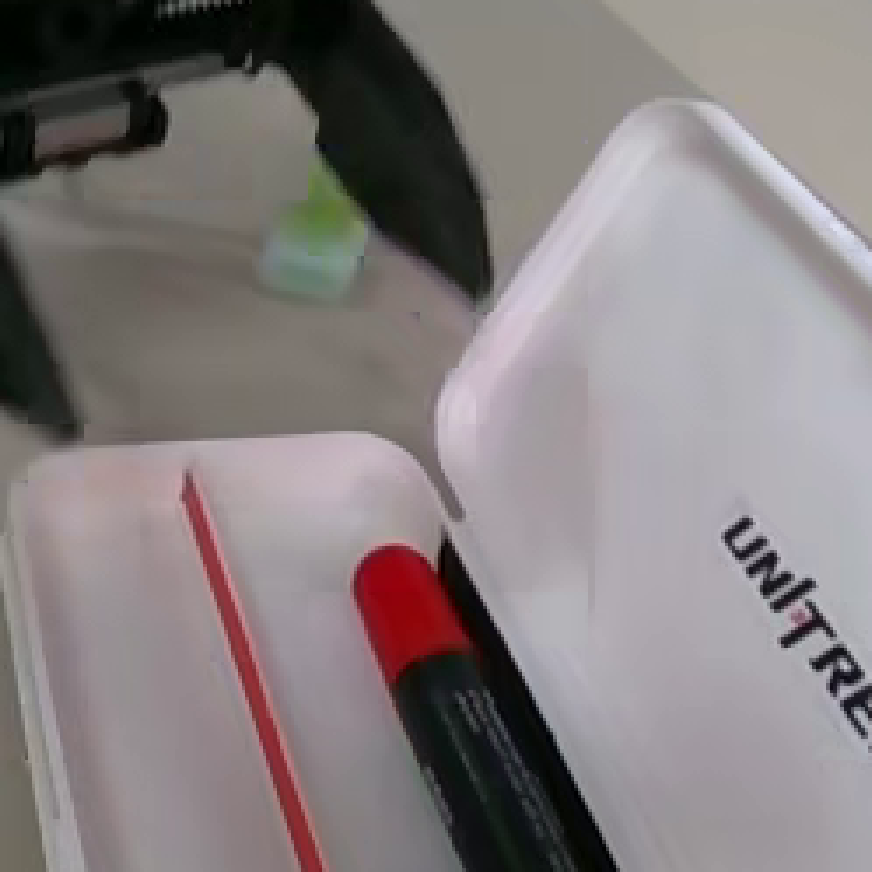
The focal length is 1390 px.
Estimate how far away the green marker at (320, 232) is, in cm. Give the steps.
Physical size: about 2.4 cm
Edges: (282, 214), (361, 253)
Apparent size = sqrt((361 - 282)^2 + (253 - 214)^2) = 88 px
Distance = focal length * physical size / apparent size = 1390 * 2.4 / 88 = 37.9 cm
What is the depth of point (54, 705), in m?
0.228
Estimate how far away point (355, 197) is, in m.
0.277
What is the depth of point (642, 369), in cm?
24.5
